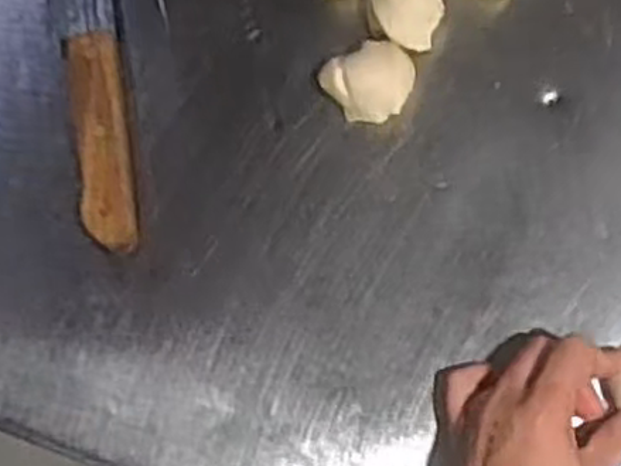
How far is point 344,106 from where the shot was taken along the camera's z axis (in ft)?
1.898

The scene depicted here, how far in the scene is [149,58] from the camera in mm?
619

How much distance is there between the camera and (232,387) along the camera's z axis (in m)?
0.571

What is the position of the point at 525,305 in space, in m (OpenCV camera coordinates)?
(0.124, 0.041, 0.552)

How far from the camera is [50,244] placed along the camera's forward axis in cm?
60.2

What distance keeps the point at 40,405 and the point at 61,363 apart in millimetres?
25

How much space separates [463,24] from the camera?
0.594 metres

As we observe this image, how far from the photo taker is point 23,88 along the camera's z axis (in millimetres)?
628

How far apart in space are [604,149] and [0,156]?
347mm

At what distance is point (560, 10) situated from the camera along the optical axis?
580 mm

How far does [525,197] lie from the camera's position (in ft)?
1.848

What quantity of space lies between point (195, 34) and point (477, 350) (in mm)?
250

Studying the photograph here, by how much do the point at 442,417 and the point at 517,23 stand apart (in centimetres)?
23.9

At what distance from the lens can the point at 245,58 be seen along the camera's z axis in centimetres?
60.8

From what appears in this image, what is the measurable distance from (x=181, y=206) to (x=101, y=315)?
7.6cm

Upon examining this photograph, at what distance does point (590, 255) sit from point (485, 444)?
13.8 cm

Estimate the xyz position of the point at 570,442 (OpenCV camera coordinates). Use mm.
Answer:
(131, 106, 475)

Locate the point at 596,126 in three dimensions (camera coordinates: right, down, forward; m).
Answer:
(0.168, -0.064, 0.561)
